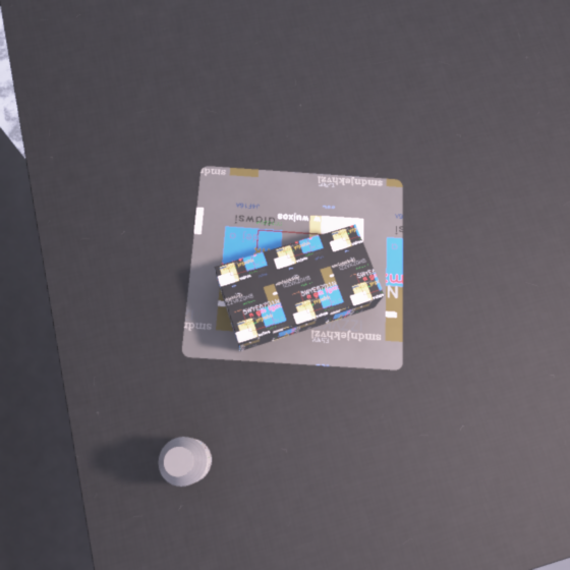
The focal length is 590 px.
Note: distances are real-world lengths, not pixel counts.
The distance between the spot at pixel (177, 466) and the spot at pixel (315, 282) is 10.5 inches.
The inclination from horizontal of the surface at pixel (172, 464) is 0°.
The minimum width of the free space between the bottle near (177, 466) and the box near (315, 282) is 4.8 inches.
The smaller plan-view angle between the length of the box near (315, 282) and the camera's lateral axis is 19°.
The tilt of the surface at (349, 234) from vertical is 90°.
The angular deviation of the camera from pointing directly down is 16°.
